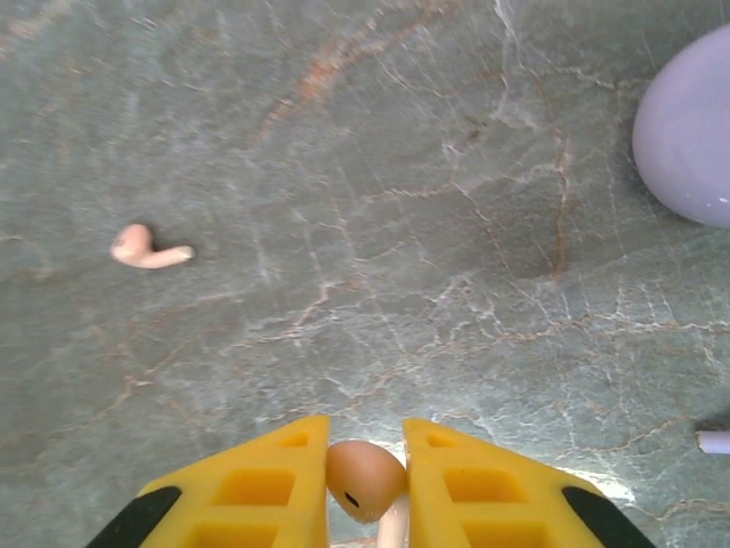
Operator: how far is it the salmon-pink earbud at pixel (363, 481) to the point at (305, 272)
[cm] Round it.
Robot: 9
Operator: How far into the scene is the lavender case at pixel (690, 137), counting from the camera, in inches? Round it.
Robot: 4
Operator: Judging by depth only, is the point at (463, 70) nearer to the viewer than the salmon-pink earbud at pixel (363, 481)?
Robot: No
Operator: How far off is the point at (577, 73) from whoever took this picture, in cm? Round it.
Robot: 13
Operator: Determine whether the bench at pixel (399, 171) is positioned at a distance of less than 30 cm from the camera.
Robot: Yes
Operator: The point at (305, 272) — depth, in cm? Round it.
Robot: 16
